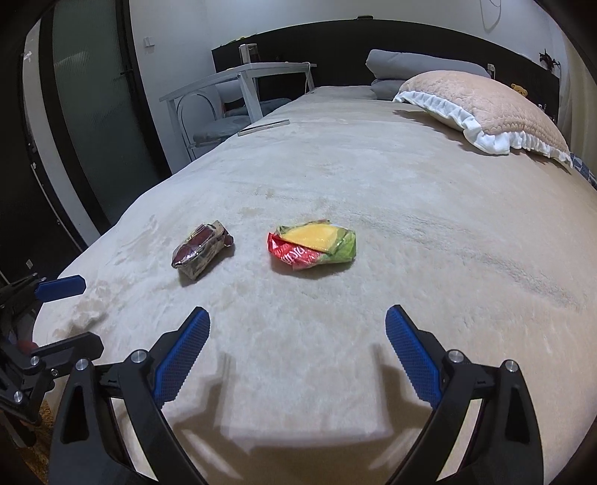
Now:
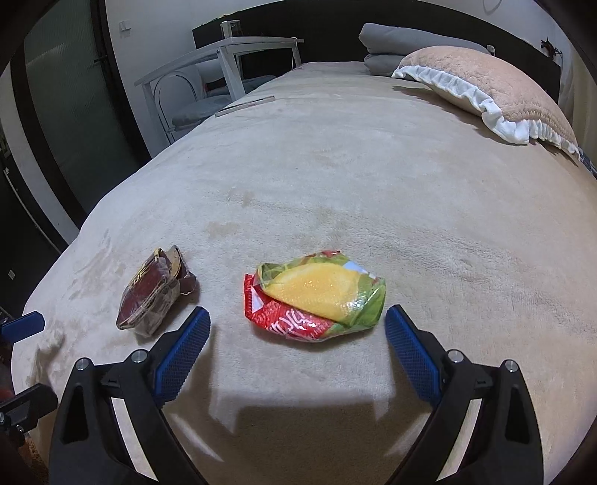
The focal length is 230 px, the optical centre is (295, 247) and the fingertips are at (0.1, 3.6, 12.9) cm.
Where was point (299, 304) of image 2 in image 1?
[301, 243]
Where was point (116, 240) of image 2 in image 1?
[162, 221]
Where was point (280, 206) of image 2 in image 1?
[292, 197]
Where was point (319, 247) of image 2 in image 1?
[316, 220]
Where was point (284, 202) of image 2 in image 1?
[295, 195]
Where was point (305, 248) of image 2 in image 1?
[308, 221]
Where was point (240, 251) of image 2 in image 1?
[264, 224]
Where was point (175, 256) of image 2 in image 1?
[219, 225]
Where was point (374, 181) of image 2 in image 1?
[360, 184]
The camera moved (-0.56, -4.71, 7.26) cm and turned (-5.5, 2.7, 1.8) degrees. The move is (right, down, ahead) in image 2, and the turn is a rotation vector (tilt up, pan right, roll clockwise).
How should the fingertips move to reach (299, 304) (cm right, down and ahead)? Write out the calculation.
In image 1: (301, 243)
Lens distortion: small
With the camera's turn undone = (301, 243) rotated by (5.5, -2.7, -1.8) degrees = (290, 221)
Shift in y = 221 - 304 = -83 px
Pixels from centre = 221 - 247 = -26 px
Depth = (focal length * move down - pixels from centre * move ahead) / shift = (230 * (-4.71) - (-26) * 7.26) / (-83) = (-1083.3 - (-188.76)) / (-83) = -894.54 / (-83) = 10.8 cm
Right of the camera = (x - centre x) * depth / focal length = (299 - 295) * 10.8 / 230 = 0.2 cm
Down from the camera = (y - centre y) * depth / focal length = (304 - 247) * 10.8 / 230 = 2.7 cm
Offset = (right, down, depth) - fingertips = (0.2, 2.7, 10.8) - (0.1, 3.6, 12.9) = (0.1, -0.9, -2.1) cm
Between the fingers? maybe
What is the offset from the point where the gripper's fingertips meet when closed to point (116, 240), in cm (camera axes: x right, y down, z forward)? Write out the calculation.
In image 1: (162, 221)
Lens distortion: too large to triangulate
Estimated depth: about 19.0 cm
Right of the camera: about -19.1 cm
Down from the camera: about -0.8 cm
Offset = (right, down, depth) - fingertips = (-19.1, -0.8, 19.0) - (0.1, 3.6, 12.9) = (-19.2, -4.4, 6.1) cm
Between the fingers? no
